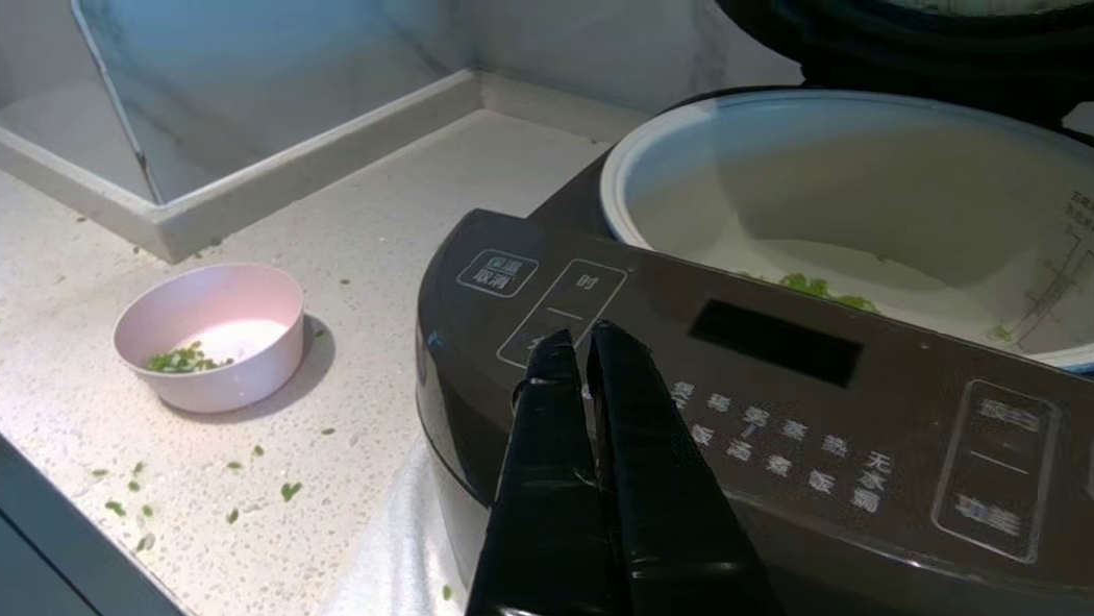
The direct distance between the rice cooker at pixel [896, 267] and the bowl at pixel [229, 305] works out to 45.2 centimeters.
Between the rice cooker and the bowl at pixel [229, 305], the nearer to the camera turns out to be the rice cooker.
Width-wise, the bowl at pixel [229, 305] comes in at 12.1 centimeters.
